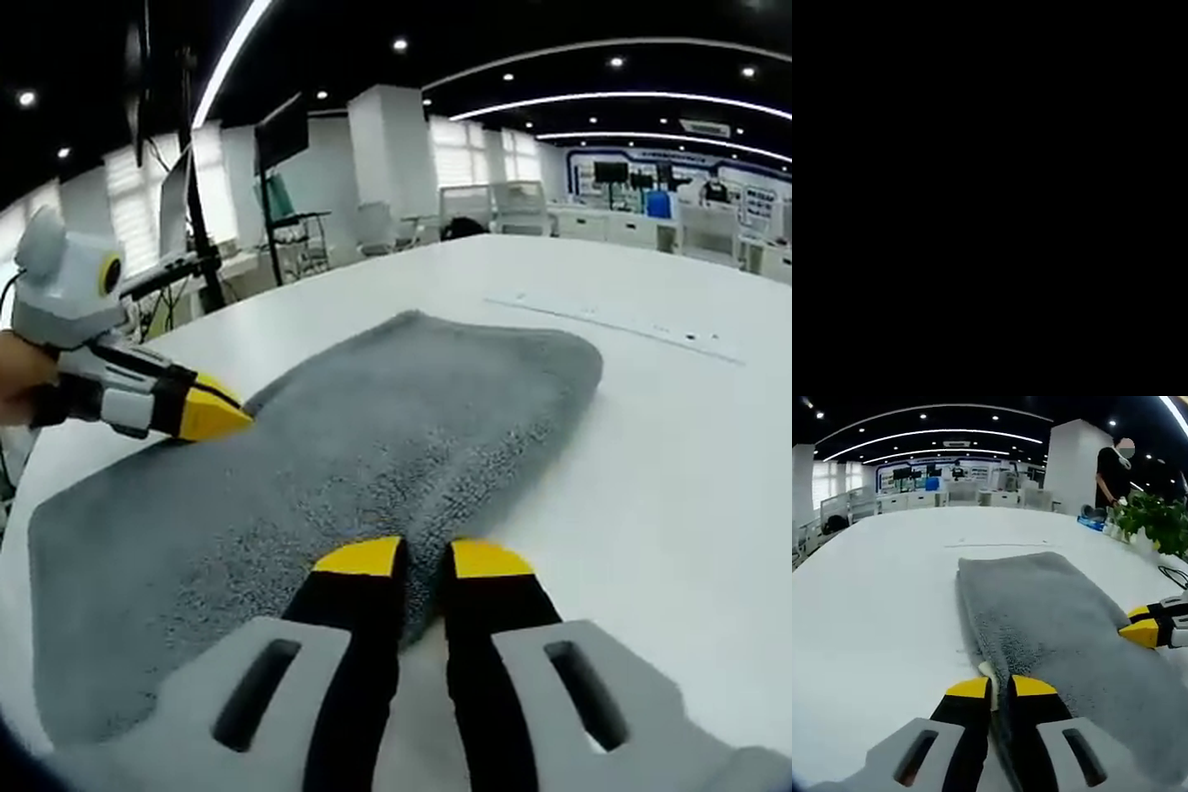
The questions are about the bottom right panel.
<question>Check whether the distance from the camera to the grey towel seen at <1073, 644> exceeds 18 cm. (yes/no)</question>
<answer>No.</answer>
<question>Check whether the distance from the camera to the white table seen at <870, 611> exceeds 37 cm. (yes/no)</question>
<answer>No.</answer>
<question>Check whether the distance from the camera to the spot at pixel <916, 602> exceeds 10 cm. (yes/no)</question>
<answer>Yes.</answer>
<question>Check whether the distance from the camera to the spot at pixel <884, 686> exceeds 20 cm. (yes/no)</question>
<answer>No.</answer>
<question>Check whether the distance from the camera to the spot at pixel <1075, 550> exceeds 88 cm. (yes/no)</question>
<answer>No.</answer>
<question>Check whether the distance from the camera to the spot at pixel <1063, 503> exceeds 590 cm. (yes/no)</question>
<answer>No.</answer>
